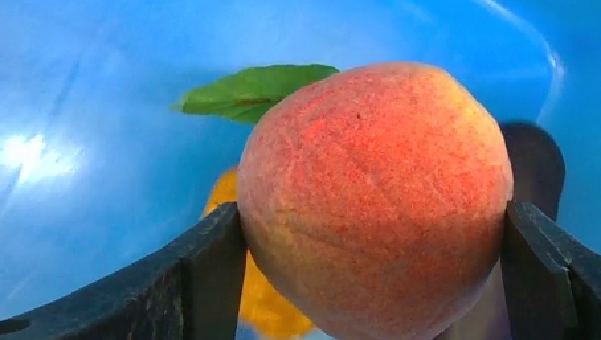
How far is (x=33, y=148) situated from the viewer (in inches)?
8.24

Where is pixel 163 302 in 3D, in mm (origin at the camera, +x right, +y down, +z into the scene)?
(-21, 20, 95)

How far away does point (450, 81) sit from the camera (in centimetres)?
13.5

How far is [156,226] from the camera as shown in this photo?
217mm

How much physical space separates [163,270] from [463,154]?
0.07 m

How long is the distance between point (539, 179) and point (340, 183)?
0.377 feet

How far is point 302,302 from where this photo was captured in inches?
5.24

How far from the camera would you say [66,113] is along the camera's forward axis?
0.690 ft

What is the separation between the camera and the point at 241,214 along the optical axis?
5.40 inches

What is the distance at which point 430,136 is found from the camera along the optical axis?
0.12 metres

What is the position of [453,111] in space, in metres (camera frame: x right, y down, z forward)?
(0.035, -0.013, 0.127)

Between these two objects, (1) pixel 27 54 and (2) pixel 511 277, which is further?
(1) pixel 27 54

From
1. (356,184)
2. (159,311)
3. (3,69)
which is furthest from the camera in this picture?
(3,69)

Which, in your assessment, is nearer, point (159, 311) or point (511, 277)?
point (159, 311)

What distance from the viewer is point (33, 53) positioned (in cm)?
20.8

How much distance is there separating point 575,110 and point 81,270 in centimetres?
20.2

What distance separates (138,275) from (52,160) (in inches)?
4.89

